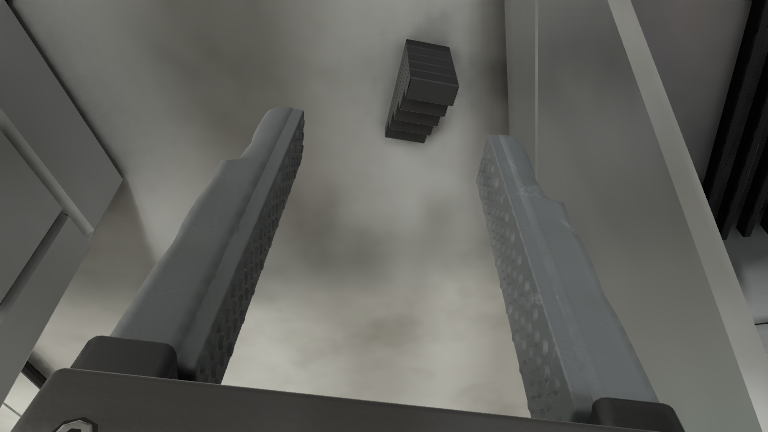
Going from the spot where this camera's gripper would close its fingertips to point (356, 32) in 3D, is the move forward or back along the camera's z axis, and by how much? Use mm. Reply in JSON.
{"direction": "forward", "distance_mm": 123}

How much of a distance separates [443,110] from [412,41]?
0.044 meters

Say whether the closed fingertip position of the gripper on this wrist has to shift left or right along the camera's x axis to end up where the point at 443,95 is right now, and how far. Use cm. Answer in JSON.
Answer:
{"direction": "right", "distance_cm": 2.7}

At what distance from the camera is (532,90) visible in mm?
237

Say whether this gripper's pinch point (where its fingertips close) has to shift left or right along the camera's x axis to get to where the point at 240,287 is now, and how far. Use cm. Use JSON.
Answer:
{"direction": "left", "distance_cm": 3.0}

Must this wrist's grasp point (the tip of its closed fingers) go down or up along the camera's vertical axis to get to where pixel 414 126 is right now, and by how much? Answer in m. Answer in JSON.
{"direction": "up", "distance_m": 0.030}

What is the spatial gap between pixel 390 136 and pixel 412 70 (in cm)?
6.5

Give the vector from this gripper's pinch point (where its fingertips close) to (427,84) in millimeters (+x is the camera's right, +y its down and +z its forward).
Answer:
(19, -43, 95)

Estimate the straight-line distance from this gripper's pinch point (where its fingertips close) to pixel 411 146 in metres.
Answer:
0.176

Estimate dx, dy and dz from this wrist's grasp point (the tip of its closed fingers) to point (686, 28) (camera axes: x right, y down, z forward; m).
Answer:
(0.116, -0.052, 0.042)

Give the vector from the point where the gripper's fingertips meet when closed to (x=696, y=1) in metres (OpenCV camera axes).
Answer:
(0.116, -0.060, 0.035)

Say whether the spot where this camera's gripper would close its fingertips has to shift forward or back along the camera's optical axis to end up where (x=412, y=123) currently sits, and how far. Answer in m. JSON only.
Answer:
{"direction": "forward", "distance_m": 0.141}

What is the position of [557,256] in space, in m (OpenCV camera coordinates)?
(0.036, 0.008, 0.110)

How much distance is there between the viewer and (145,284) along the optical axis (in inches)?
3.52

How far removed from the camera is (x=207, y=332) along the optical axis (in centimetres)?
8.3

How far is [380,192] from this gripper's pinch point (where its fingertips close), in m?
0.199

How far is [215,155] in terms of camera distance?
34.3cm

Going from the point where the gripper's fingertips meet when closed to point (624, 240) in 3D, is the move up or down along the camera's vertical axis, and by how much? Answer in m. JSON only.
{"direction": "down", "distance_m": 0.029}

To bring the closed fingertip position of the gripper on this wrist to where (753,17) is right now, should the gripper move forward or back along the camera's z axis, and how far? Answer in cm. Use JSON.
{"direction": "forward", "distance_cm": 3.6}
